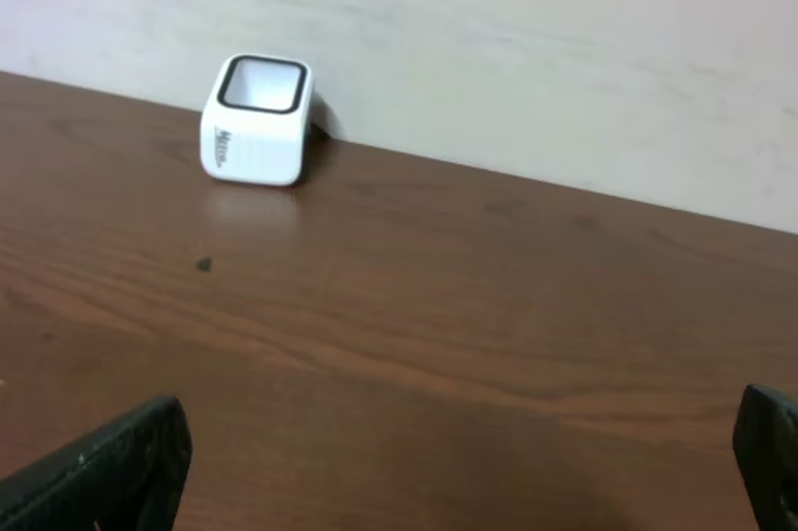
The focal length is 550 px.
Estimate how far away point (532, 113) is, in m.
0.57
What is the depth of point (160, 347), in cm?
31.2
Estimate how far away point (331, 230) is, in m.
0.45
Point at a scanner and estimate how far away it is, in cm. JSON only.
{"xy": [259, 119], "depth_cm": 46.1}
